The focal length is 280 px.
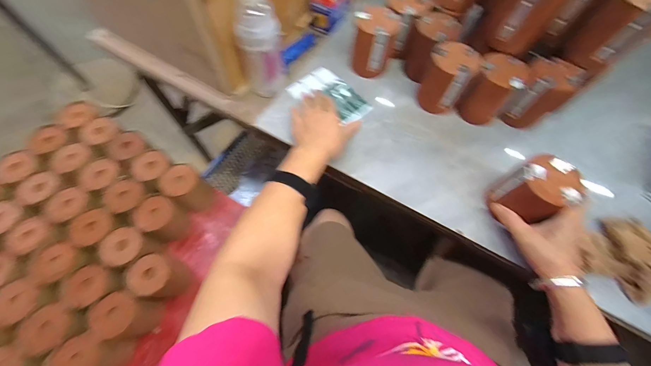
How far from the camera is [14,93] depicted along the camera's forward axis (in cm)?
166.6

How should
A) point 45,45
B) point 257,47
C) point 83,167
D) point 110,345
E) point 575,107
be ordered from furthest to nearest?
point 45,45, point 83,167, point 575,107, point 110,345, point 257,47

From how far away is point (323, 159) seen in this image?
40.8 cm

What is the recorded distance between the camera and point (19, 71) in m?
1.685

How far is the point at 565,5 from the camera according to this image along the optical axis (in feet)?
1.429

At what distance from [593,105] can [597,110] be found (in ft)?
0.041

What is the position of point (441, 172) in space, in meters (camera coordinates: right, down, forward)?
(0.203, -0.018, 0.487)

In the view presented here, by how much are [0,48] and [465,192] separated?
8.578 feet

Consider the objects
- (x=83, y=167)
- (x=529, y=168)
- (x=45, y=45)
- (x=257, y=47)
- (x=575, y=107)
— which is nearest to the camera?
(x=529, y=168)

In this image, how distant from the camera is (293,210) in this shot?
35.4 cm

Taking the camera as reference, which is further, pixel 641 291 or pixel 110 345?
pixel 110 345

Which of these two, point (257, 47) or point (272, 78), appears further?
point (272, 78)

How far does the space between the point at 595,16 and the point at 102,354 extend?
982mm

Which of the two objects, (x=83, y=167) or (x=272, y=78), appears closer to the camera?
(x=272, y=78)

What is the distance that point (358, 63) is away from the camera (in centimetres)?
57.5

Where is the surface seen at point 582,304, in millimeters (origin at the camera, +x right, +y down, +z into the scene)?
(319, 151, 345)

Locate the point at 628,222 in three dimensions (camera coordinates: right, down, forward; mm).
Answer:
(475, 62, 436)

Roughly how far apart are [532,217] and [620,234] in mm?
168

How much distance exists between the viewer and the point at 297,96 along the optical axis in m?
0.551

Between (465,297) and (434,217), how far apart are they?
16.7cm

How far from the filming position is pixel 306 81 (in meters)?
0.564

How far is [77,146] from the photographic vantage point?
655mm

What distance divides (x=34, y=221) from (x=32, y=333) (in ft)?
0.726
